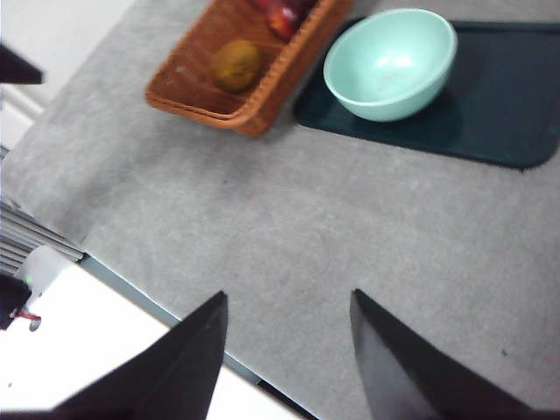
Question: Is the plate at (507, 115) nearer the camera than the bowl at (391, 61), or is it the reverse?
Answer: plate

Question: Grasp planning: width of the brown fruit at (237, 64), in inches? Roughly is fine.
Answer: 3

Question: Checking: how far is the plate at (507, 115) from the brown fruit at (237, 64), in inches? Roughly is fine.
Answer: 12

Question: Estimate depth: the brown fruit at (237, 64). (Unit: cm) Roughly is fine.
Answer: 48

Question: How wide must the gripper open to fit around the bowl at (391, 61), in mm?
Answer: 119

